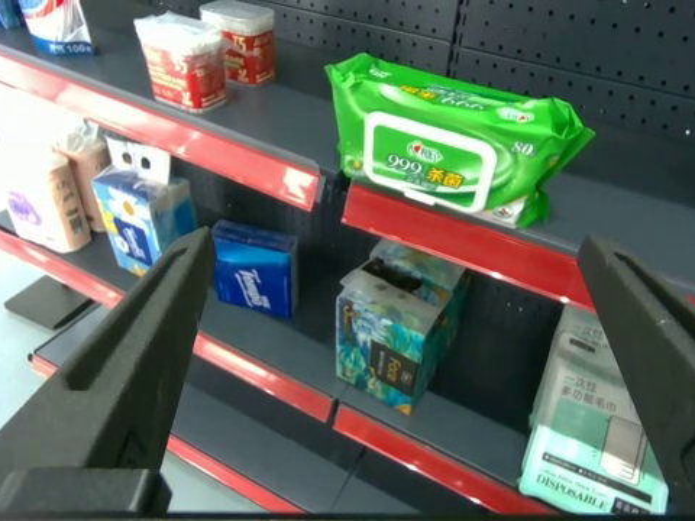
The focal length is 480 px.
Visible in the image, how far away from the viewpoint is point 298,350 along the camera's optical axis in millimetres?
818

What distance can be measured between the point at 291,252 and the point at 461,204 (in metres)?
0.39

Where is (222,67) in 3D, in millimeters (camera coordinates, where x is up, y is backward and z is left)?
(218, -543, 141)

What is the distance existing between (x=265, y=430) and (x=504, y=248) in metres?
0.86

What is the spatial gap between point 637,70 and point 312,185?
16.10 inches

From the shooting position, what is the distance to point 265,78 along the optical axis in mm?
622

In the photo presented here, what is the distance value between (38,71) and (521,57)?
63.4cm

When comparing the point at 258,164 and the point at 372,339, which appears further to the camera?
the point at 372,339

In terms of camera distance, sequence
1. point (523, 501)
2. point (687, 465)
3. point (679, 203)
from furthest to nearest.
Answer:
1. point (523, 501)
2. point (679, 203)
3. point (687, 465)

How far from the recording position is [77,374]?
0.08 meters

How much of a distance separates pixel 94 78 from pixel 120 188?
26.1 centimetres

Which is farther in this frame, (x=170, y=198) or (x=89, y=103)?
(x=170, y=198)

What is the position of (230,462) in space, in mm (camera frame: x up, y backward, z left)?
(-443, -1050, 255)

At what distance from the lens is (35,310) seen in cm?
204.4

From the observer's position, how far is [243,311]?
0.89 meters

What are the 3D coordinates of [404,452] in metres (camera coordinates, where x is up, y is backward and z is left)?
(-0.278, -0.687, -0.083)

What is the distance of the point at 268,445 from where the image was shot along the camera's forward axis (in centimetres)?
107.3

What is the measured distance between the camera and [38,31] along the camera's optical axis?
26.31 inches

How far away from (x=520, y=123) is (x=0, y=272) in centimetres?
243.6

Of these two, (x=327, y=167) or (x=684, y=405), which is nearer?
(x=684, y=405)

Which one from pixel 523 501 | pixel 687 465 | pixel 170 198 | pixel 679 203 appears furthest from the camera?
pixel 170 198

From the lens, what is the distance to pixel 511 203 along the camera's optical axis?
0.39m

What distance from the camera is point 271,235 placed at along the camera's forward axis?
2.531 feet
